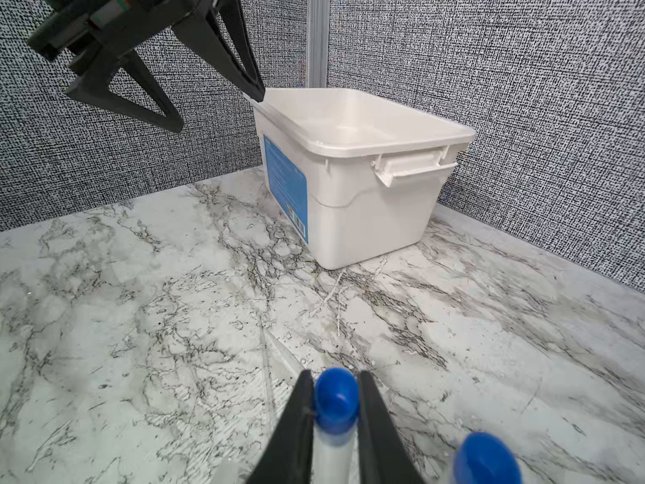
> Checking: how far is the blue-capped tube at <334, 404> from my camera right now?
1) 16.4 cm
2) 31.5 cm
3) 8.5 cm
3
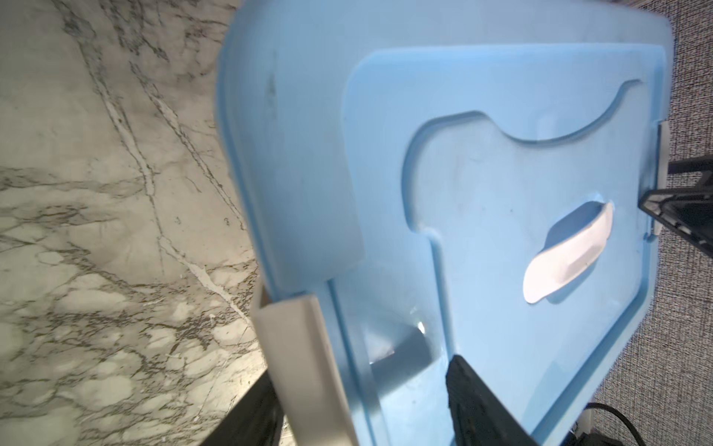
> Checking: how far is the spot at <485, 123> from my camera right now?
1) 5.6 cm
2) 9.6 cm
2
